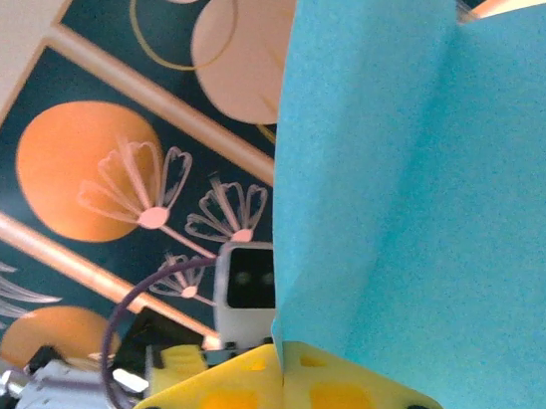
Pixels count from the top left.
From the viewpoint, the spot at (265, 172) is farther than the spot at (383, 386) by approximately 0.690 meters.
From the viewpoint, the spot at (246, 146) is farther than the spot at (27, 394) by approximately 0.344 meters.
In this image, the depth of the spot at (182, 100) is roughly 0.721 meters.
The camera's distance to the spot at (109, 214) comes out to 0.731 meters.
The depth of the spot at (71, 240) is 0.735 meters.
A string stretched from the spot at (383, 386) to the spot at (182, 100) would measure 0.714 meters.
